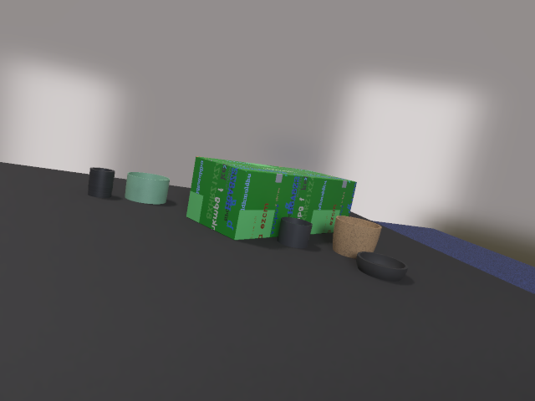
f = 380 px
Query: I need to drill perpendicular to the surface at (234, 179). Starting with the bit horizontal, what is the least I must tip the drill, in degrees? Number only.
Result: 0
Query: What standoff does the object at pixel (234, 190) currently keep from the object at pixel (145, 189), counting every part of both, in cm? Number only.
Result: 7.2
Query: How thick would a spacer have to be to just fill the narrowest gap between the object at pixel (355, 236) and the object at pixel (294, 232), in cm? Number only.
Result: 3.0
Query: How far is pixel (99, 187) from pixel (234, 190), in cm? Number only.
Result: 21.4
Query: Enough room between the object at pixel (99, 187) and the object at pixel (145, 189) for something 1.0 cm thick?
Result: yep
